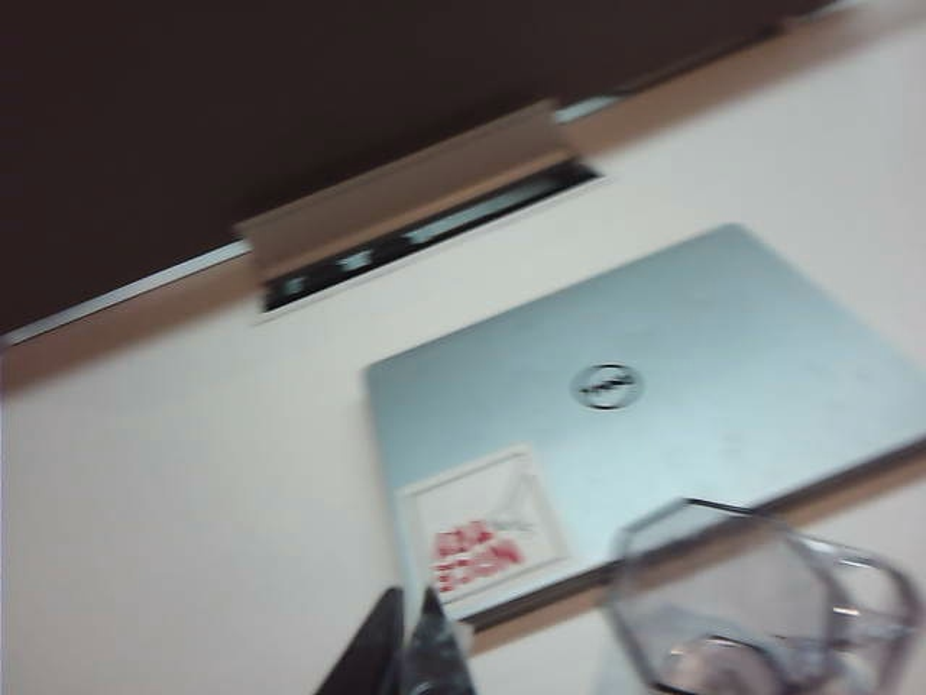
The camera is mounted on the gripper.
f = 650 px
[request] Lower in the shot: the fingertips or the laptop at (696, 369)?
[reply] the fingertips
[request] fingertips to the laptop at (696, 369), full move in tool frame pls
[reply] 147 mm to the right; 135 mm down; 296 mm forward
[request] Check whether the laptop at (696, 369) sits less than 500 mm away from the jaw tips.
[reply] yep
